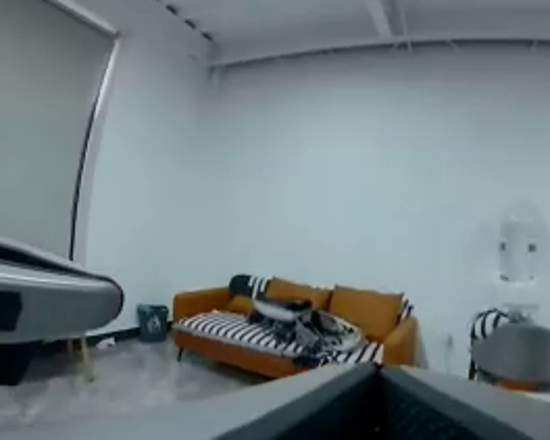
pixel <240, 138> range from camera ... 298.3cm
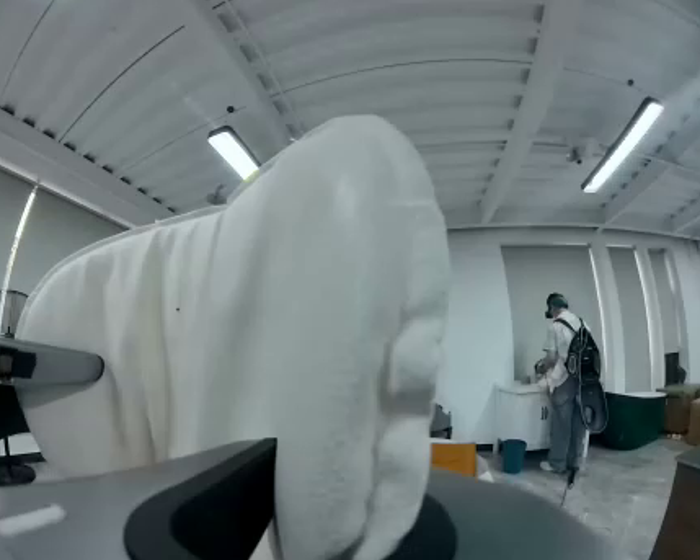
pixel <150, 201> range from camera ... 228.5cm
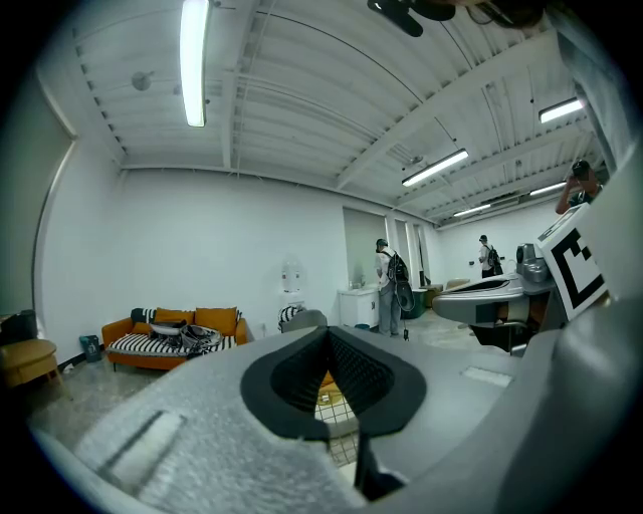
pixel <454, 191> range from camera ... 292.4cm
